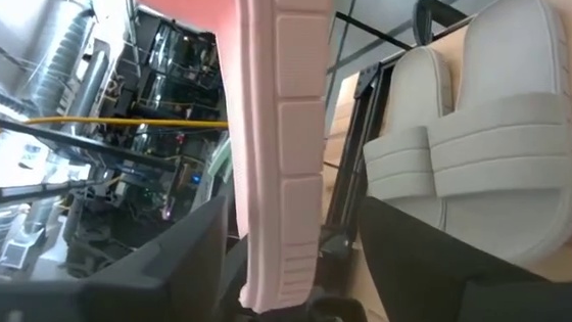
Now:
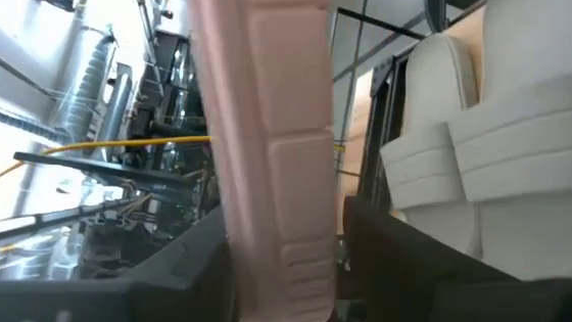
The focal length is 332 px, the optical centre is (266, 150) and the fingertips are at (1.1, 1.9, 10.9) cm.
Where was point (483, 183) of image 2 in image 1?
[452, 181]
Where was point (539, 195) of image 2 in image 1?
[497, 193]
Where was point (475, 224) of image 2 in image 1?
[442, 215]
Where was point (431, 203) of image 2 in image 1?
[406, 197]
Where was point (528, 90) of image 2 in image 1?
[497, 104]
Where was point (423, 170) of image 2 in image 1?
[400, 167]
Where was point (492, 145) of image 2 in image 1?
[463, 148]
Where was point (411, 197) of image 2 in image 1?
[388, 191]
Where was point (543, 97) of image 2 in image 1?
[509, 111]
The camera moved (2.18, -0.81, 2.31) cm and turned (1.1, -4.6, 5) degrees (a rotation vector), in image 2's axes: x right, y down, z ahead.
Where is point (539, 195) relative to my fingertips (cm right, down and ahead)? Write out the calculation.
Match in image 1: (497, 193)
Lens distortion: small
Corrected for the turn = (497, 193) rotated by (-1.1, 4.6, -5) degrees = (543, 180)
Disparity in y = 180 - 195 = -15 px
Pixels from centre = 180 - 150 = 30 px
Depth = (focal length * move down - pixels from centre * move ahead) / disparity = (332 * (-0.81) - 30 * 2.31) / (-15) = (-268.92 - 69.3) / (-15) = -338.22 / (-15) = 22.5 cm
Right of the camera: about 18.8 cm
Down from the camera: about 3.1 cm
From the fingertips = (right, down, depth) - fingertips = (18.8, 3.1, 22.5) - (1.1, 1.9, 10.9) = (17.7, 1.2, 11.6) cm
If I closed now, would that point be between the fingertips? no
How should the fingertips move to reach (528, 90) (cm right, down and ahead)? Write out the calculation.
Match in image 1: (497, 104)
Lens distortion: small
Corrected for the turn = (497, 104) rotated by (-1.1, 4.6, -5) degrees = (533, 86)
Disparity in x = 533 - 528 = 5 px, too small to triangulate
Depth: about 22.5 cm
Right of the camera: about 18.0 cm
Down from the camera: about -4.1 cm
From the fingertips = (right, down, depth) - fingertips = (18.0, -4.1, 22.5) - (1.1, 1.9, 10.9) = (16.9, -6.0, 11.6) cm
If I closed now, would that point be between the fingertips? no
